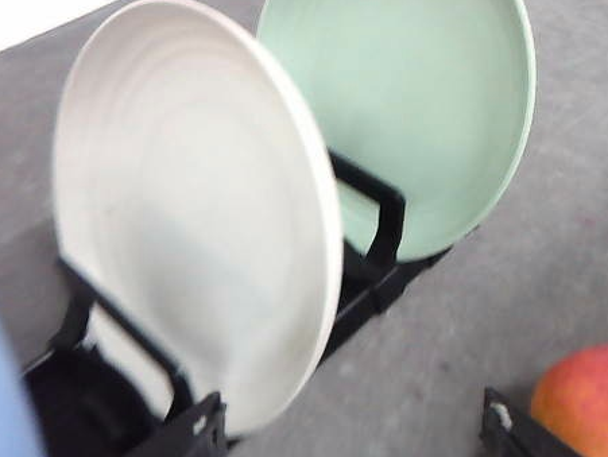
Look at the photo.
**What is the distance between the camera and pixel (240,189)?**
30.8 centimetres

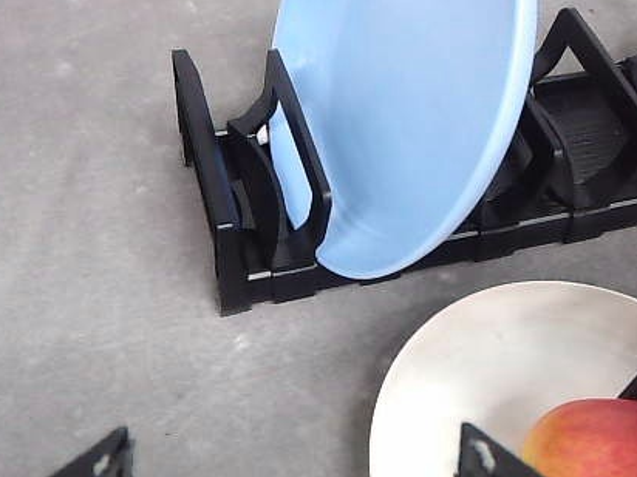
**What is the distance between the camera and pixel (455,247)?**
39.8 centimetres

